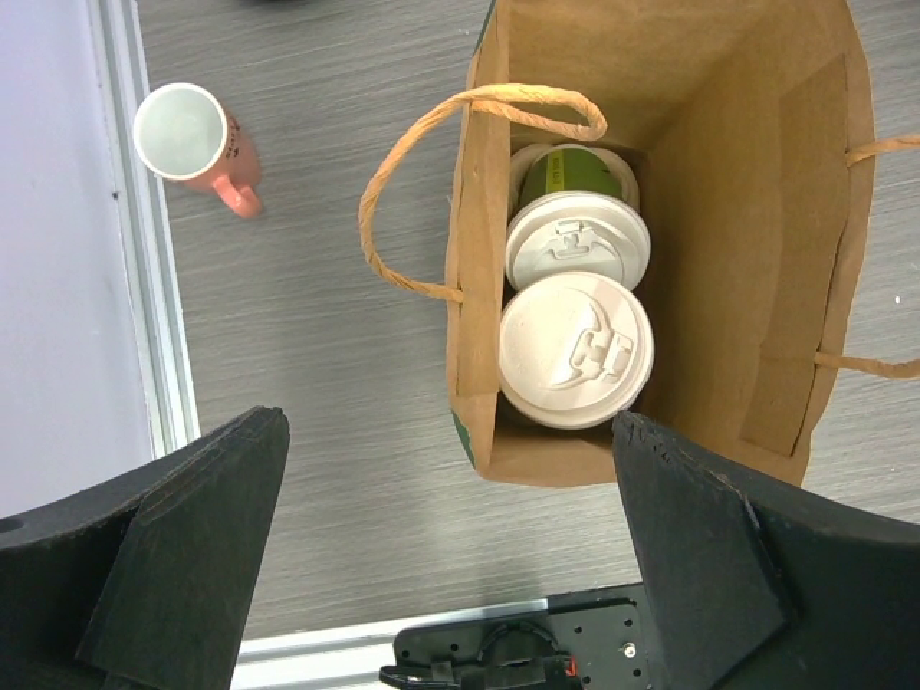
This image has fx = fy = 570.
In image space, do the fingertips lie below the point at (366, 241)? yes
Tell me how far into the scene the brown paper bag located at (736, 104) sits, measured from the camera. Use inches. 10.7
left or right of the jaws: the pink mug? left
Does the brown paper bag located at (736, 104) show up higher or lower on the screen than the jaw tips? higher
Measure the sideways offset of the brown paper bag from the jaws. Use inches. right: 5.5
